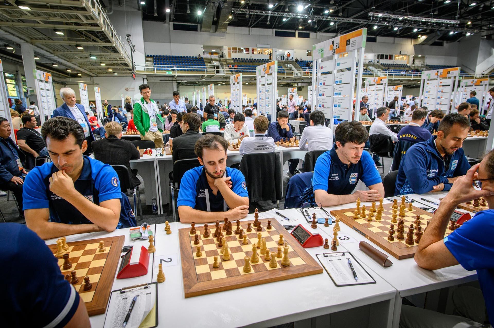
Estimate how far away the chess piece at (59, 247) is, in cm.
142.4
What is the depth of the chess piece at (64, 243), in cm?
147.7
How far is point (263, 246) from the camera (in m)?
1.412
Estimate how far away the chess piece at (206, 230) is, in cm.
162.9
